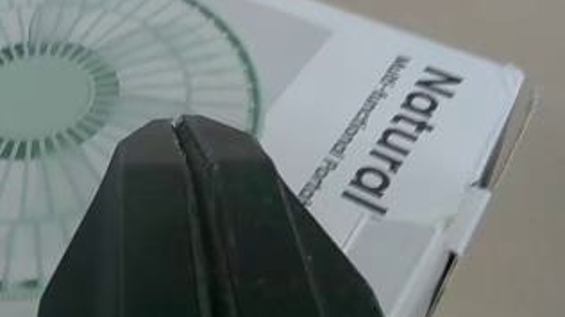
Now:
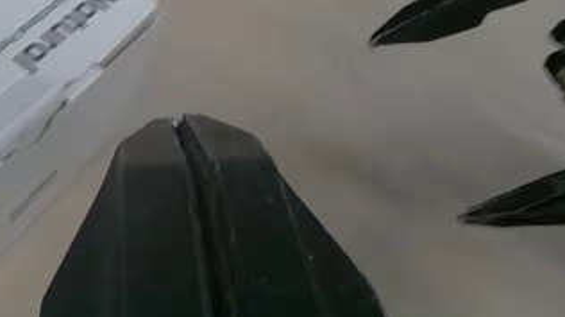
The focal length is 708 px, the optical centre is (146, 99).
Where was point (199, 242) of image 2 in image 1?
on the gripper
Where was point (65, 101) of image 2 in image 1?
[452, 253]
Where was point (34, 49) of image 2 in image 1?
[369, 175]
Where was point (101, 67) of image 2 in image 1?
[481, 189]
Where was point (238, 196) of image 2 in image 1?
on the gripper
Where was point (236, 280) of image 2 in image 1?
on the gripper
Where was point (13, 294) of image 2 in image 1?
out of view
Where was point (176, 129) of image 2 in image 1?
on the gripper
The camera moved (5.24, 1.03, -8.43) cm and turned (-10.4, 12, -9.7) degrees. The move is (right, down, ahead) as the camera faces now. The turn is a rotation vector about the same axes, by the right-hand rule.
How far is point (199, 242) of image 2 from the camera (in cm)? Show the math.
Match in image 1: it moves with the camera, so can't triangulate
Estimated depth ≈ 6.7 cm
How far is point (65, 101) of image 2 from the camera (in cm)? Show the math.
Match in image 1: (452, 253)
Lens distortion: small
With the camera's turn undone = (452, 253) rotated by (10.4, -12, 9.7) degrees = (266, 150)
Shift in x = 266 - 65 = 201 px
Pixels from centre = 266 - 146 = 120 px
Depth = (focal length × move right - pixels from centre × move ahead) / shift = (708 × 5.24 - 120 × (-8.43)) / 201 = (3709.92 - (-1011.6)) / 201 = 4721.52 / 201 = 23.5 cm
